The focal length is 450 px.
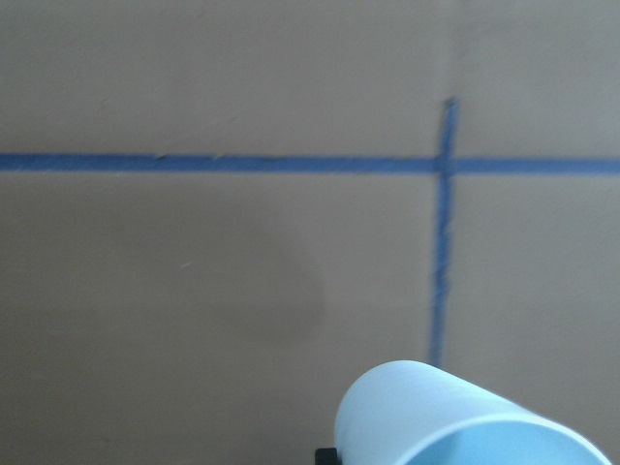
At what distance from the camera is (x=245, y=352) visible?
285mm

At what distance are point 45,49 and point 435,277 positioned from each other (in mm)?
276

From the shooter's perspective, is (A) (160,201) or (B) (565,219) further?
(B) (565,219)

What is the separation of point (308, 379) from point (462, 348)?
0.103 metres

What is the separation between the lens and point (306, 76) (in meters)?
0.281

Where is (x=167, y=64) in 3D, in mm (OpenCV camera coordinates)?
(-86, -103, 271)

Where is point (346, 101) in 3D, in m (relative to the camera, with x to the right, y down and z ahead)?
(0.023, -0.084, 0.283)

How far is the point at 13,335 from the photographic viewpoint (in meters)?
0.273

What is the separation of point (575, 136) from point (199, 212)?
24.9 cm

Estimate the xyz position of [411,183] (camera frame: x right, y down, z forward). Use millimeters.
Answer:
(65, -33, 290)

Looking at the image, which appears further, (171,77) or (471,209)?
(471,209)

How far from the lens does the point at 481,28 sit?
0.940 ft

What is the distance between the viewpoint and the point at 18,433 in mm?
280

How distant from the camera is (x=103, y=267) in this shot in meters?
0.276

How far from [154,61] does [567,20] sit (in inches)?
10.39

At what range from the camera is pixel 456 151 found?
0.956 feet

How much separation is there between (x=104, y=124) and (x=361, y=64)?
0.162 metres

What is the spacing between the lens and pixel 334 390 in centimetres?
29.3

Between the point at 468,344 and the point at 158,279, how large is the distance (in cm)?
20.4

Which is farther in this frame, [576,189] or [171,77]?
[576,189]

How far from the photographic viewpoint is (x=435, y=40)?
285mm
